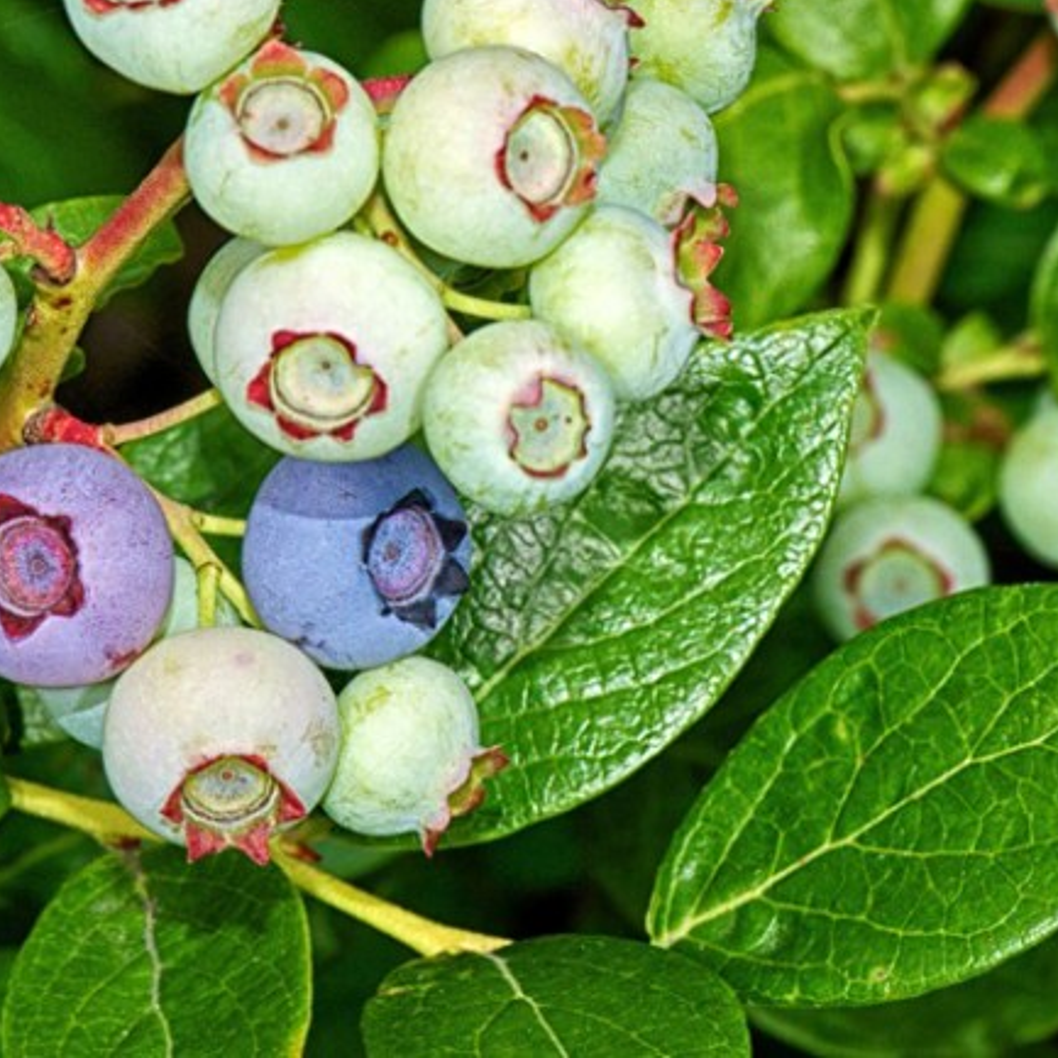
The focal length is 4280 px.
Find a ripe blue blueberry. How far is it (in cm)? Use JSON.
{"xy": [52, 563], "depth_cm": 21.8}
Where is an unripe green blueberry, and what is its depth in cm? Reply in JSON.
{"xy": [221, 739], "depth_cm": 21.9}
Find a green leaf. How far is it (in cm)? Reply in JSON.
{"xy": [956, 788], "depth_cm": 24.1}
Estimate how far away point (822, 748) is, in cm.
24.7
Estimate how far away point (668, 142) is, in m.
0.230
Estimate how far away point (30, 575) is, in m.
0.219
